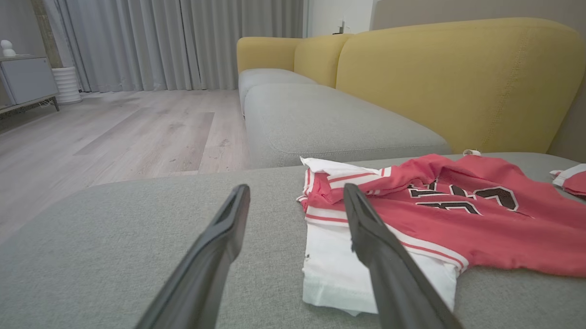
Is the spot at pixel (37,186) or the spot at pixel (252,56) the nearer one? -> the spot at pixel (37,186)
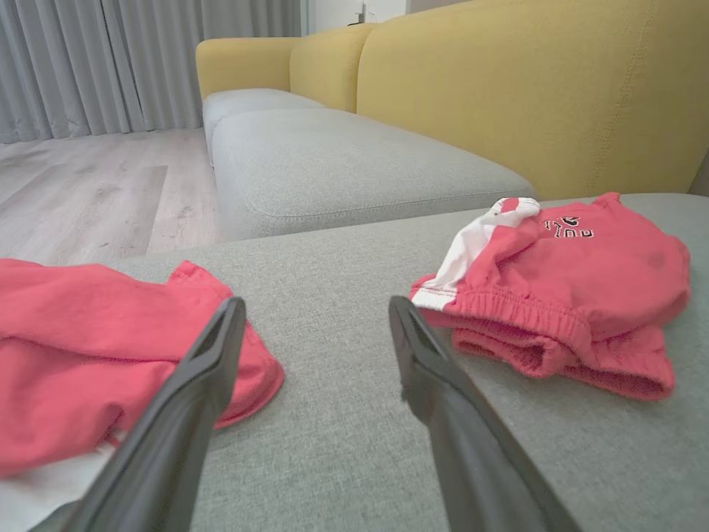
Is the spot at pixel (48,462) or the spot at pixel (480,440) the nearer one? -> the spot at pixel (480,440)
